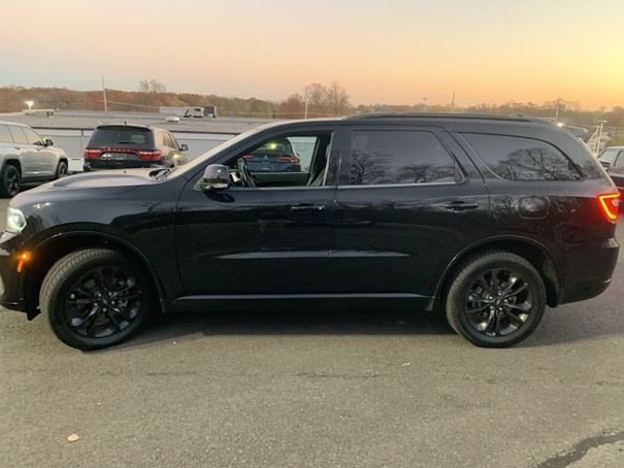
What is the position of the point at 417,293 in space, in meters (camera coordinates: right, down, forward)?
(0.86, 0.48, 3.91)

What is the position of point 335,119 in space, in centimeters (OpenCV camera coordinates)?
(19, -94, 394)

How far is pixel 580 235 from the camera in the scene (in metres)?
3.87

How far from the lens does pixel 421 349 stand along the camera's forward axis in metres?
3.87

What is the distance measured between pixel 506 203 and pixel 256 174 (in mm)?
2434

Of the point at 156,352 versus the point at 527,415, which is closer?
the point at 527,415

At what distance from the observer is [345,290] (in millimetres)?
3854

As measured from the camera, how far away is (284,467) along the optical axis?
250cm

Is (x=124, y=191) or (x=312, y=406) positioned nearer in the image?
(x=312, y=406)

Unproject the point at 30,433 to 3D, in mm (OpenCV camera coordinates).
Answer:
(-1588, 1125, 2732)

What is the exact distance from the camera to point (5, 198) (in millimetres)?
11348

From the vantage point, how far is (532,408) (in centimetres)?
308

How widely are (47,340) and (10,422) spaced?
3.69 feet

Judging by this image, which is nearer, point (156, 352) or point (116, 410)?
point (116, 410)

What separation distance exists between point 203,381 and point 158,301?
0.99m

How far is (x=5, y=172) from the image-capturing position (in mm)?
11251

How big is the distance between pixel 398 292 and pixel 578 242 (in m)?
1.50

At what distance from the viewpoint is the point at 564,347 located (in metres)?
3.99

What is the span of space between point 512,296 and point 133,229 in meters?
3.04

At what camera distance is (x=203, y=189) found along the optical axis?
3.65 meters

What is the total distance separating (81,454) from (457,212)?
2.96 m
